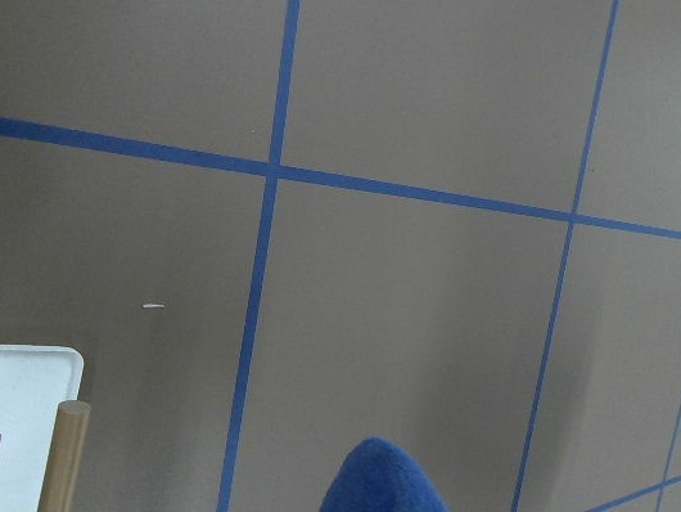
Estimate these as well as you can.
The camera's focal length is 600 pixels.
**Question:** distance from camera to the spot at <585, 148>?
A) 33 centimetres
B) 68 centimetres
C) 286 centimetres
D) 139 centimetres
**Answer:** B) 68 centimetres

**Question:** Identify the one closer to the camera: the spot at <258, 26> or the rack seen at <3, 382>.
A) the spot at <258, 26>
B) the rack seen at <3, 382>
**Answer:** B) the rack seen at <3, 382>

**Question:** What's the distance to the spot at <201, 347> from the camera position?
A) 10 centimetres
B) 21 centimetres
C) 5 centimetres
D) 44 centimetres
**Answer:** D) 44 centimetres

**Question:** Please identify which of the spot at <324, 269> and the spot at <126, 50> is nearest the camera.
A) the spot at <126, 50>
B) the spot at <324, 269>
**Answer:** A) the spot at <126, 50>

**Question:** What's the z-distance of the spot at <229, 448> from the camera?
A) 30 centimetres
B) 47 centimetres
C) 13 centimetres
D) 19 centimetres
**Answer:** B) 47 centimetres

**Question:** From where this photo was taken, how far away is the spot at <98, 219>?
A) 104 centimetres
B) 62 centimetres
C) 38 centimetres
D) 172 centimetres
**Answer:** C) 38 centimetres

